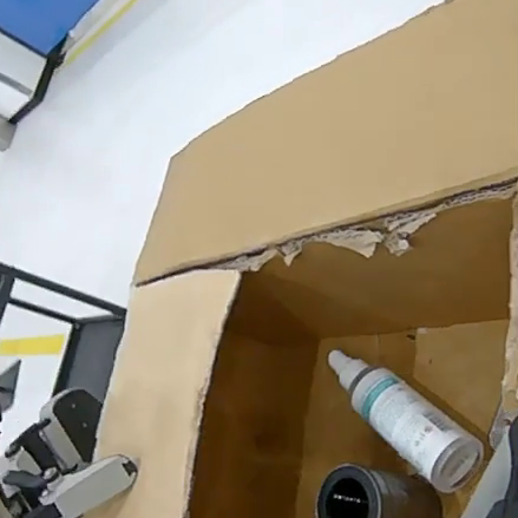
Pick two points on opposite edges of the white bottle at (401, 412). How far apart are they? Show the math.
Actual size ≈ 4.0 cm
Edges: (380, 436), (419, 392)
Apparent size = √((419 - 380)² + (436 - 392)²) = 59 px
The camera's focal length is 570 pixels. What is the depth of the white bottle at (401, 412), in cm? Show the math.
Distance from the camera = focal length · actual size / apparent size = 570 · 4.0 / 59 = 38.6 cm
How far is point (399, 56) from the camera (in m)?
0.316
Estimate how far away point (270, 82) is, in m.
2.121
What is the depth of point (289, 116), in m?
0.371
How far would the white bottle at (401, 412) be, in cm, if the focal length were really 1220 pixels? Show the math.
Distance from the camera = focal length · actual size / apparent size = 1220 · 4.0 / 59 = 82.7 cm
